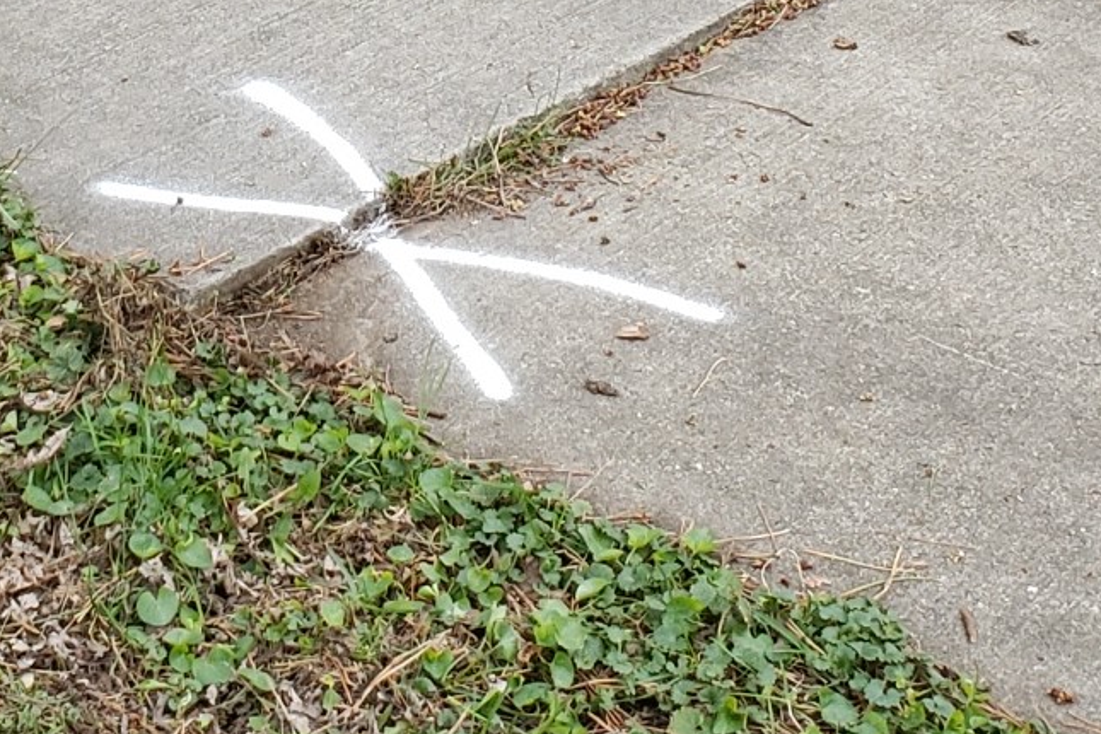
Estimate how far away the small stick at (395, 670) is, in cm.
247.7
